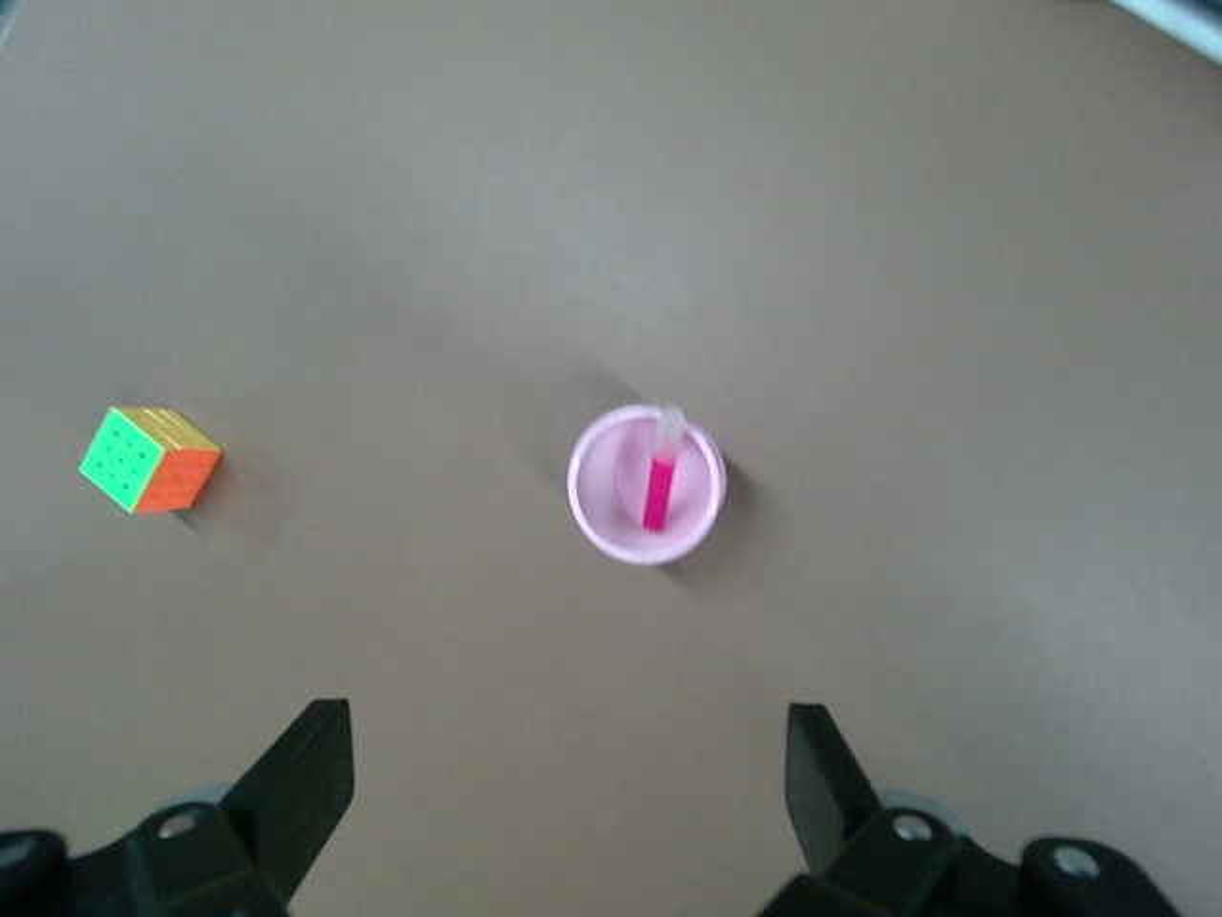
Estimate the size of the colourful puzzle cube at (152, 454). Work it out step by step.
Actual span ≈ 8.8 cm
Endpoints: (120, 505), (179, 413)
Span in the image = √((179 − 120)² + (505 − 413)²) = 109 px
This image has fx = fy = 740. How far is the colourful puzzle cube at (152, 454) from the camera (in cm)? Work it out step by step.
Distance from the camera = focal length × actual span / span in the image = 740 × 8.8 / 109 = 59.7 cm
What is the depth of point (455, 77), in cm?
55.5
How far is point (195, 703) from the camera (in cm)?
62.4
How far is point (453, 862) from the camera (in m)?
0.573
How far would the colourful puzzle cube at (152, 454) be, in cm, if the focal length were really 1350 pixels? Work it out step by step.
Distance from the camera = focal length × actual span / span in the image = 1350 × 8.8 / 109 = 109.0 cm
